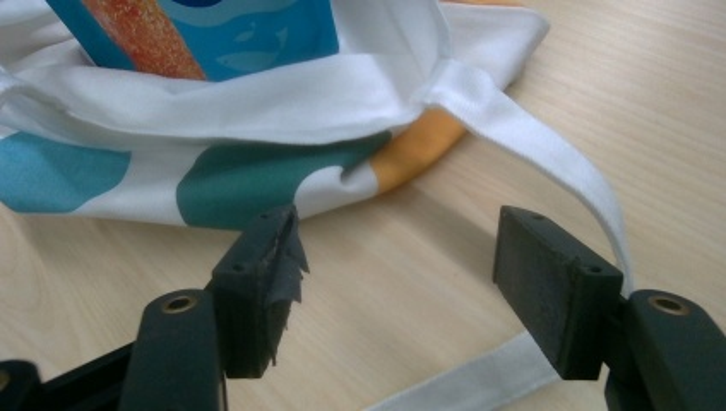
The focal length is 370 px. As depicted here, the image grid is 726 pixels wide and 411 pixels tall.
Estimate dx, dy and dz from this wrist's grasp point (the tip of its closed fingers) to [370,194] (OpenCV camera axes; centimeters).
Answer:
(-0.5, -1.2, 8.1)

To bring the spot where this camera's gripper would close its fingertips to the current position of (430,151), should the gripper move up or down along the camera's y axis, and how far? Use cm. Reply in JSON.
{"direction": "up", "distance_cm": 3.6}

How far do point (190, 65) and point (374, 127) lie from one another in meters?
0.11

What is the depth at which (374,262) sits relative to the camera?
7.50 inches

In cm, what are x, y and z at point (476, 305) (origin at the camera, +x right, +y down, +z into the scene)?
(5.4, 4.8, 17.6)

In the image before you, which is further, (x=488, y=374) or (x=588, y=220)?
(x=588, y=220)

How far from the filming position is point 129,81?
7.72 inches

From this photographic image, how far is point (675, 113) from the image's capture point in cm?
23.2

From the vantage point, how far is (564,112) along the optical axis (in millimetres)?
238

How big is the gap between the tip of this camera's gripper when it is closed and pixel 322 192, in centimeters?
7.5

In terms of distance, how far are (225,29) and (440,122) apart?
0.13m

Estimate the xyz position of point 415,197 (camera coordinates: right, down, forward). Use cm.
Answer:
(3.0, -0.4, 20.9)

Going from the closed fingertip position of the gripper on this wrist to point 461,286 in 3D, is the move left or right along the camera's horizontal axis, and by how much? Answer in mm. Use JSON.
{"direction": "right", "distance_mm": 39}

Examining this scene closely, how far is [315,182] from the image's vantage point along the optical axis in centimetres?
17.9

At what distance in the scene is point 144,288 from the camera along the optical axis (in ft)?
0.63

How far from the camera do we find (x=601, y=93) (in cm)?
24.4

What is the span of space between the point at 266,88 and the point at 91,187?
103 millimetres

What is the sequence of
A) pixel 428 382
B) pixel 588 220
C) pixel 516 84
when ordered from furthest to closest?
pixel 516 84 → pixel 588 220 → pixel 428 382

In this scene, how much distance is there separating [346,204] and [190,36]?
122 millimetres

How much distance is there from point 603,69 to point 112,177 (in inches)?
12.38

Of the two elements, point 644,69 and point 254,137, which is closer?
point 254,137

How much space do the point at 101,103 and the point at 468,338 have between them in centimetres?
21.5

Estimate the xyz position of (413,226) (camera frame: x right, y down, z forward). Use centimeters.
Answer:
(2.7, 1.2, 20.0)

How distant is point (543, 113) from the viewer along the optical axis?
0.24 meters

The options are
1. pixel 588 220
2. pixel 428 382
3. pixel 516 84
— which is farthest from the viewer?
pixel 516 84

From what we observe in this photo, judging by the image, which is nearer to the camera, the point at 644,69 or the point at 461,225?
the point at 461,225

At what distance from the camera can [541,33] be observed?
0.24m
